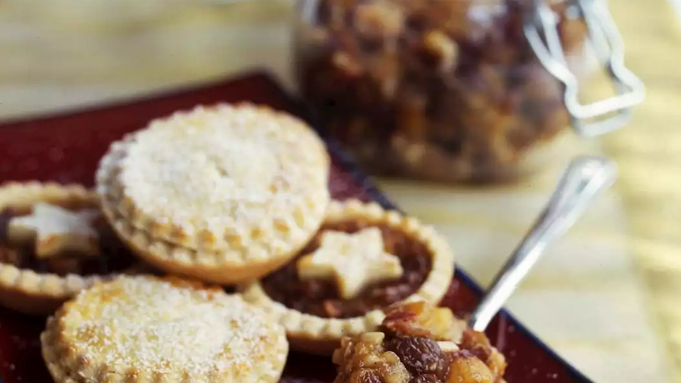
Prompt: Let me know the depth of the pastry crust at x=217, y=191. [mm]
Response: Around 371 mm.

Prompt: Let me know the depth of the metal spoon. [mm]
Response: Around 407 mm.

Prompt: Let me know the depth of the raisin at x=417, y=353. [mm]
Response: Around 326 mm.

Prompt: Let me know the depth of the star-shaped pastry decoration at x=351, y=260. [mm]
Response: Around 373 mm.

Prompt: Tell me how long the raisin at x=417, y=353 is, end to end. [mm]
Response: Around 15 mm.

